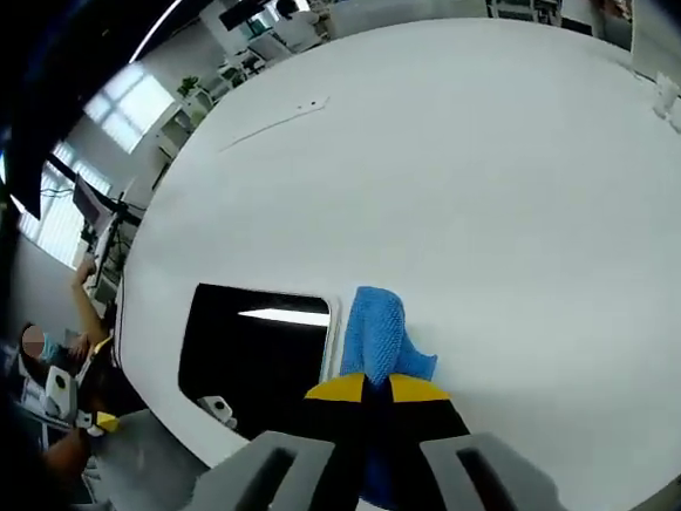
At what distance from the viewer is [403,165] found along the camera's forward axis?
241mm

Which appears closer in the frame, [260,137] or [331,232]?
[331,232]

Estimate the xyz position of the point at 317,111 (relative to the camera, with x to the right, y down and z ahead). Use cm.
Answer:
(-4.6, -25.2, 38.0)

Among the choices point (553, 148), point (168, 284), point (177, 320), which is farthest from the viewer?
point (168, 284)

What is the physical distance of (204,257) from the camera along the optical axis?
0.326 m

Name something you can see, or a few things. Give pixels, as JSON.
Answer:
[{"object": "mirror", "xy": [253, 342]}]

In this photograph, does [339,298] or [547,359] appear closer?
[547,359]

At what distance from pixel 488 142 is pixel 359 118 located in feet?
0.604

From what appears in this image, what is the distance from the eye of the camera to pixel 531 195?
17.0 centimetres

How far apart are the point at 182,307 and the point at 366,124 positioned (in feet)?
1.208

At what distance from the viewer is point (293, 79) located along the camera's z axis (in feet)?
1.791

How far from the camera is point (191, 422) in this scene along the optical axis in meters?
0.216

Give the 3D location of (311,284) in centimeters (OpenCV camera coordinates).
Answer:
(-2.7, 2.6, 22.2)

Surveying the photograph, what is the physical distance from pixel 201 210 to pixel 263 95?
415 millimetres

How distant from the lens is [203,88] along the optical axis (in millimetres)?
2565

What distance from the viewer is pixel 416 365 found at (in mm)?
108

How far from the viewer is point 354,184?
0.256 meters

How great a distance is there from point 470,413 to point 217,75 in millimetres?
4037
